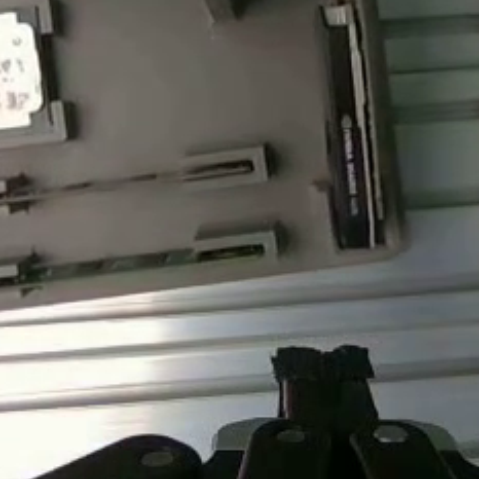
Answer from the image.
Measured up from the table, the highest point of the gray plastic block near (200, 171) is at 30 mm.
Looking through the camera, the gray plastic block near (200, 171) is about 352 mm away.
